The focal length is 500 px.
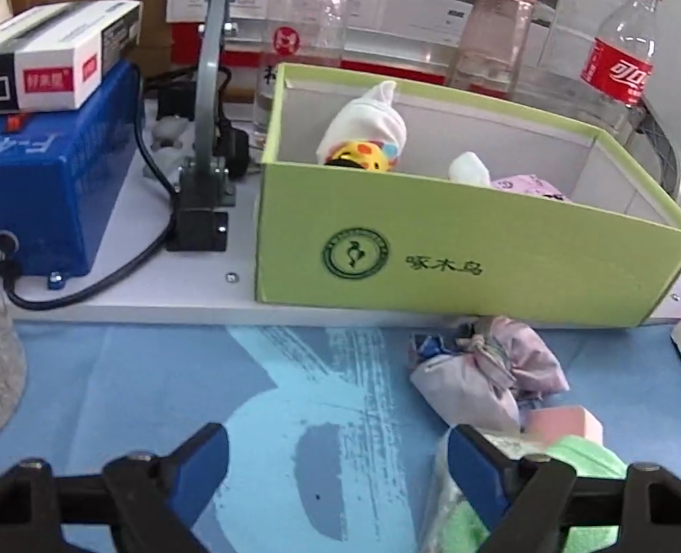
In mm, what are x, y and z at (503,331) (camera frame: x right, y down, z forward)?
(90, 30, 265)

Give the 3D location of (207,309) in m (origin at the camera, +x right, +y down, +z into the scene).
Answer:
(-0.074, 0.018, 0.270)

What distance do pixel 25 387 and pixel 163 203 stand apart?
0.161 meters

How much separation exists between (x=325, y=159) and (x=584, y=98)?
264 mm

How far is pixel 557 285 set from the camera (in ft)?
0.926

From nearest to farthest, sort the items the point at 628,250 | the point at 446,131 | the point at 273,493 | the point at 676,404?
the point at 273,493, the point at 628,250, the point at 676,404, the point at 446,131

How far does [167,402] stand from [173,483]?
152 mm

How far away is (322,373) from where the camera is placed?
0.265 metres

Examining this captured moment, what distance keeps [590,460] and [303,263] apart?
16.7 centimetres

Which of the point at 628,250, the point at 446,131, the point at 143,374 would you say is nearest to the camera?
the point at 143,374

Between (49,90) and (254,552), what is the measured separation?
269mm

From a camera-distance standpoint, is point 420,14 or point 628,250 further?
point 420,14

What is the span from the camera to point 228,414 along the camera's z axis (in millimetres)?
237

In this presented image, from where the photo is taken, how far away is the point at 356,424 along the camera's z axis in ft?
0.807

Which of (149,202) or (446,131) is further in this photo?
(446,131)

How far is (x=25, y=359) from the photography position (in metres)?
0.231

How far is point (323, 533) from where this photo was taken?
199mm

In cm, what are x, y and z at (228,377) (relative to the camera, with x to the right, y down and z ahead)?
(-5.9, 5.2, 25.3)

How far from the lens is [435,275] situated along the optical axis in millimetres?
271

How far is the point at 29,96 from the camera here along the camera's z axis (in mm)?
241

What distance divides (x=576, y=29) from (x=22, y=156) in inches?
22.14

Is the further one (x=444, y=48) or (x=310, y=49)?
(x=444, y=48)

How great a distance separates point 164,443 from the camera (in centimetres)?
21.8
